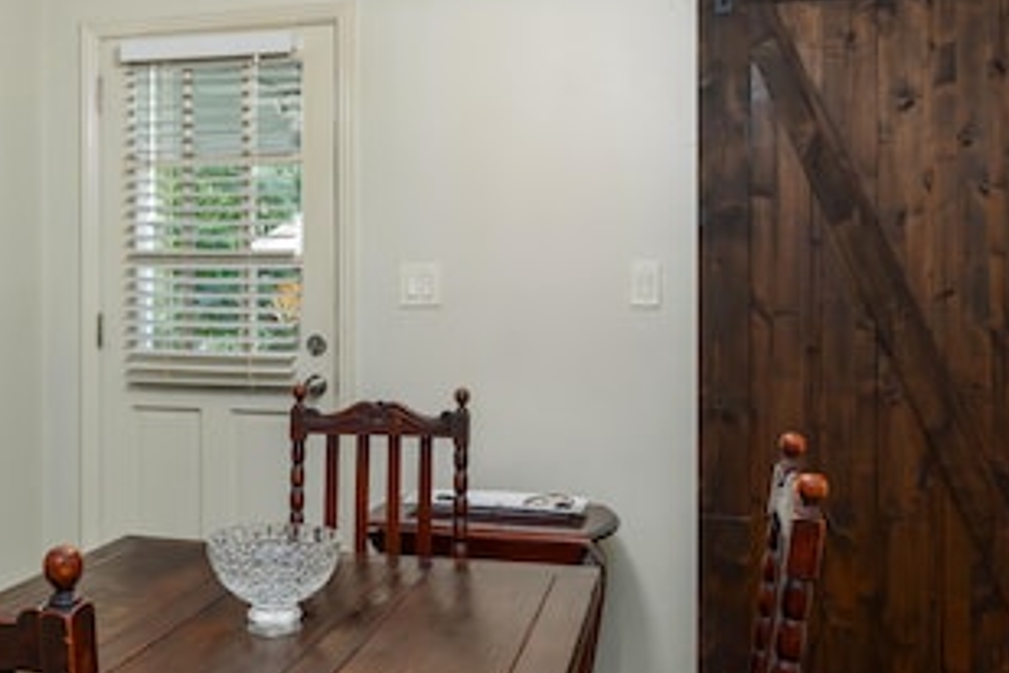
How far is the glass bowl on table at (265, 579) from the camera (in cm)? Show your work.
Opposite edges: (205, 553), (341, 553)
Actual size ≈ 21.1 cm
Apparent size = 341 - 205 = 136 px
Focal length ≈ 1190 px
Depth = focal length × actual size / apparent size = 1190 × 21.1 / 136 = 184.6 cm
